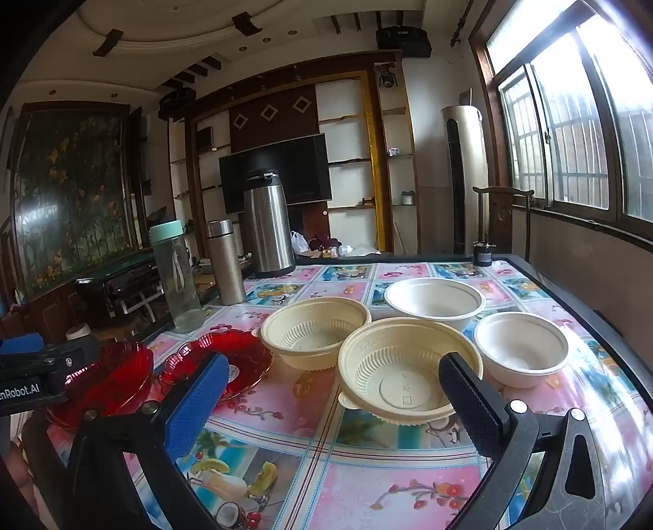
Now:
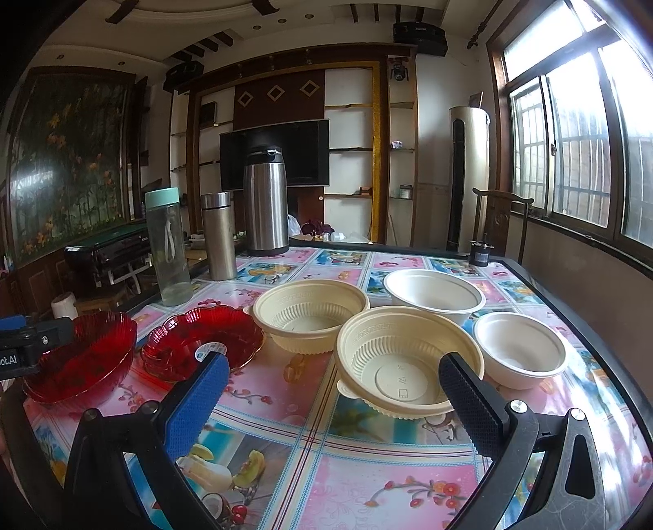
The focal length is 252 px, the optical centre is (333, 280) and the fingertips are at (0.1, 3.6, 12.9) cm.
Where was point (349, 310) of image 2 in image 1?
[353, 324]
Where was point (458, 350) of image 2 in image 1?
[458, 351]
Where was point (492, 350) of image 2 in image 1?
[495, 351]
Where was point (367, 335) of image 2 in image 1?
[369, 348]
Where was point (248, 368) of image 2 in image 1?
[260, 386]
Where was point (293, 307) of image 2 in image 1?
[299, 326]
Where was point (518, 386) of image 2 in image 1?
[522, 385]
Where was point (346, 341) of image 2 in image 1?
[348, 356]
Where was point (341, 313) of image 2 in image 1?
[346, 328]
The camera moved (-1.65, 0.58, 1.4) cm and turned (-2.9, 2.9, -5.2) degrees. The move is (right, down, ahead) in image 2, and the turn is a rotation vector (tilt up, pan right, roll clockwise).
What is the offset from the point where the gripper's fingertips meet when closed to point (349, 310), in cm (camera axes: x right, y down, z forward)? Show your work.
Same point in image 1: (353, 324)
Lens distortion: too large to triangulate
Depth by eye ≈ 35.5 cm
Right of the camera = (x - centre x) * depth / focal length = (349 - 333) * 35.5 / 252 = 2.3 cm
Down from the camera = (y - centre y) * depth / focal length = (310 - 280) * 35.5 / 252 = 4.2 cm
Offset = (right, down, depth) - fingertips = (2.3, 4.2, 35.5) - (0.1, 3.6, 12.9) = (2.2, 0.6, 22.6) cm
Between the fingers? no
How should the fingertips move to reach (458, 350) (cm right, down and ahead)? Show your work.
Same point in image 1: (458, 351)
Lens distortion: significant, but it mostly cancels in the depth
Without the rotation = (458, 351) rotated by (2.9, -2.9, 5.2) degrees = (435, 346)
Shift in x = 435 - 458 = -23 px
Pixels from centre = 435 - 333 = 102 px
Depth = (focal length * move right - pixels from centre * move ahead) / shift = (252 * (-1.65) - 102 * 1.4) / (-23) = (-415.8 - 142.8) / (-23) = -558.6 / (-23) = 24.3 cm
Right of the camera ≈ 13.7 cm
Down from the camera ≈ 7.6 cm
Offset = (right, down, depth) - fingertips = (13.7, 7.6, 24.3) - (0.1, 3.6, 12.9) = (13.6, 4.0, 11.4) cm
Between the fingers? no
